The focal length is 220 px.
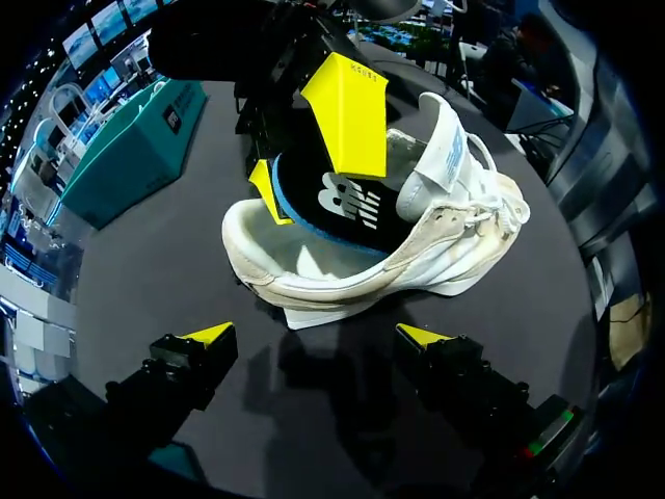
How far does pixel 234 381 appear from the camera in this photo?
6.85 inches

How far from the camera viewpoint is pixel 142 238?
0.867 feet

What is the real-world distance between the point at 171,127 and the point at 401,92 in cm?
44.8

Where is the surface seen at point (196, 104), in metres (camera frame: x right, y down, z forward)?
(-0.321, -0.360, 0.389)

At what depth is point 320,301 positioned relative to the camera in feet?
0.42

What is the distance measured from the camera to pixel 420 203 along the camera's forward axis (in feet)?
0.31

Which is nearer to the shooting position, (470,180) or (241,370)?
(470,180)

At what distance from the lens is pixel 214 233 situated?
9.69 inches

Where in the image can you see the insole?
(333, 198)

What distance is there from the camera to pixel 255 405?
0.16 metres

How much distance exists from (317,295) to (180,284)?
0.659 feet

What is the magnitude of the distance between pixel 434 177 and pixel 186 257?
0.27 m

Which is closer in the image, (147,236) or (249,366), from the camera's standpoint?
(249,366)

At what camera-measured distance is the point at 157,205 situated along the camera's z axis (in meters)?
0.29

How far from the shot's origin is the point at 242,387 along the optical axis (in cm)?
17.1

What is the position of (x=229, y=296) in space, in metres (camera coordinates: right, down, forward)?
(-0.101, 0.050, 0.211)

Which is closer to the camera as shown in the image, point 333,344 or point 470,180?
point 470,180

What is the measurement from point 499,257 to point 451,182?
0.12 m
